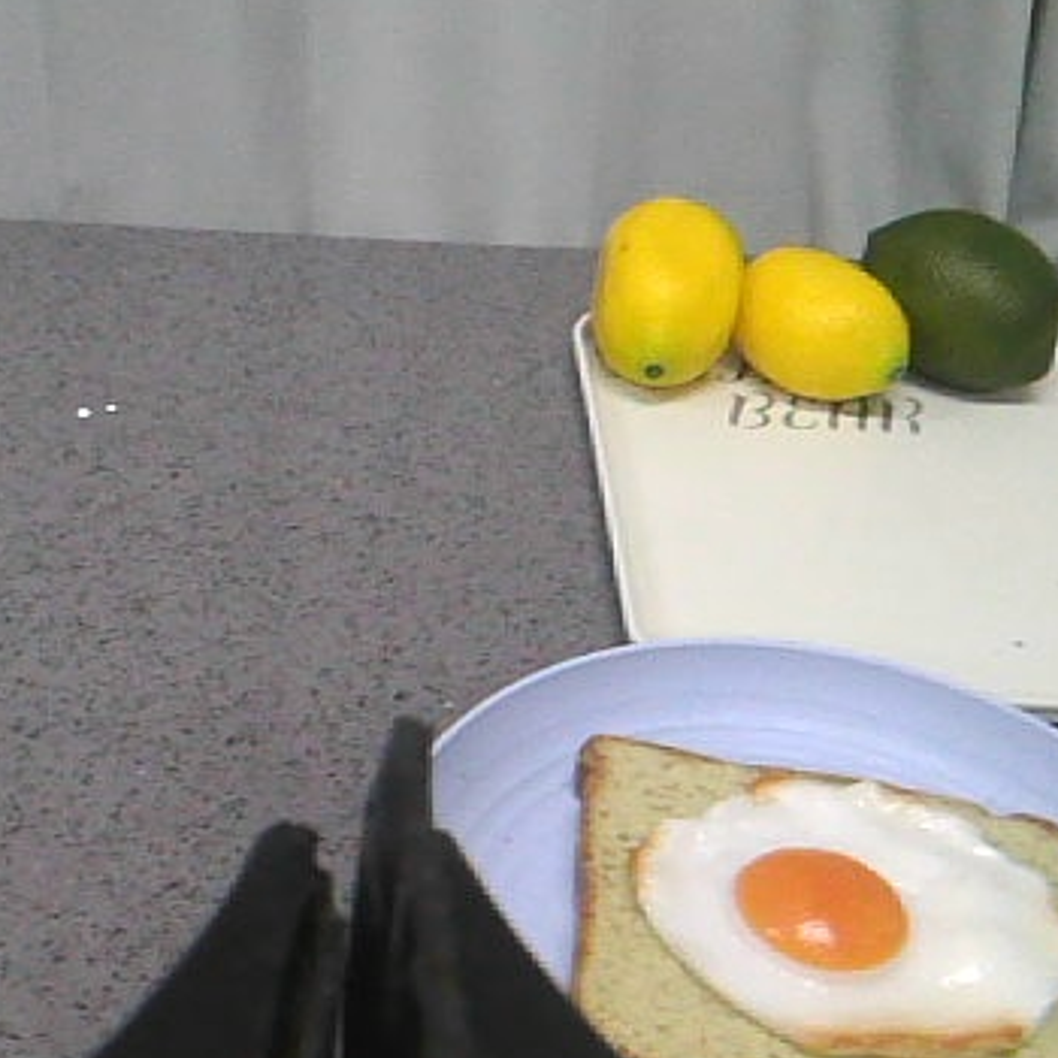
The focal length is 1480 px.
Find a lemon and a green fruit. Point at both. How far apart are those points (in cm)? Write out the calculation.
Lemon: at (823, 327), depth ≈ 59.4 cm
Green fruit: at (977, 285), depth ≈ 59.8 cm
Gap in the image plane ≈ 6.5 cm
Depth gap = 59.8 − 59.4 = 0.4 cm
Total distance = √(gap in the image plane² + depth gap²) = √(6.5² + 0.4²) = 6.5 cm
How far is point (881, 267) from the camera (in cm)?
62.1
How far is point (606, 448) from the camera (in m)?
0.58
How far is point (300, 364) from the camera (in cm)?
64.1
